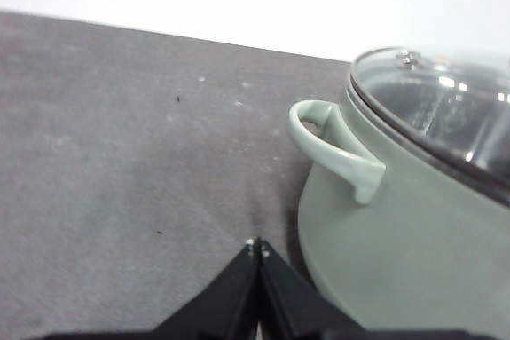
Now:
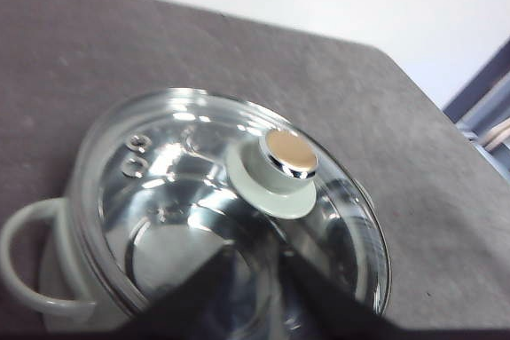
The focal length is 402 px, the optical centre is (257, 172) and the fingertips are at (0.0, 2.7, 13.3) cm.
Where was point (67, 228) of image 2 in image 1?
[346, 116]
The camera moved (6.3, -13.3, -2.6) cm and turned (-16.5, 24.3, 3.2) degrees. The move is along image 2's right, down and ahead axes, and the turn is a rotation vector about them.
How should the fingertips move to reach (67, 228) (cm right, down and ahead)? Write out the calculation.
In image 1: (346, 116)
Lens distortion: small
With the camera's turn undone = (346, 116) rotated by (16.5, -24.3, -3.2) degrees = (165, -13)
Shift in y = -13 − 228 = -241 px
Pixels from centre = -13 − 172 = -185 px
Depth = (focal length × move down − pixels from centre × move ahead) / shift = (402 × (-13.3) − (-185) × (-2.6)) / (-241) = (-5346.6 − 481) / (-241) = -5827.6 / (-241) = 24.2 cm
Right of the camera ≈ -11.3 cm
Down from the camera ≈ 3.3 cm
From the fingertips = (right, down, depth) − fingertips = (-11.3, 3.3, 24.2) − (0.0, 2.7, 13.3) = (-11.3, 0.6, 10.9) cm
Between the fingers? no
